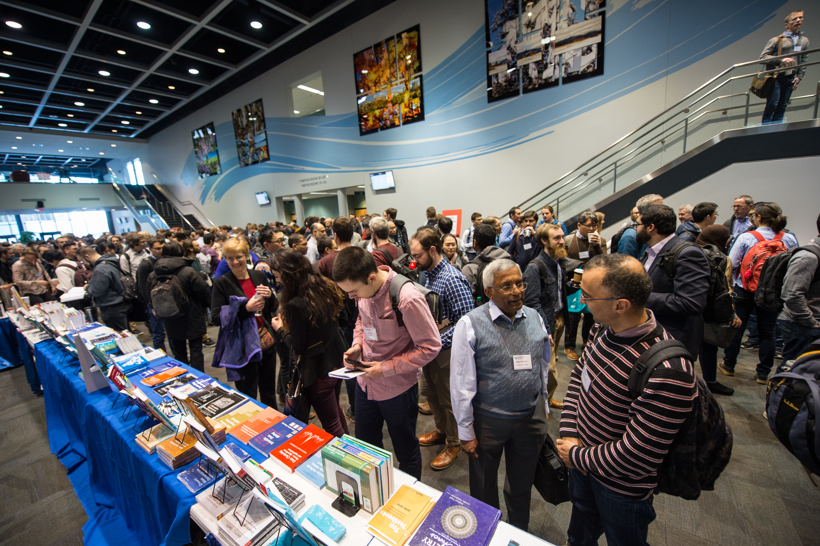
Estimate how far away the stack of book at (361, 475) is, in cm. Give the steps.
Edge pixels: (359, 439), (359, 507)
Physical size: about 24.2 cm
Size in pixels = 507 - 439 = 68 px
Focal length: about 320 px
Depth = focal length * physical size / size in pixels = 320 * 24.2 / 68 = 113.9 cm
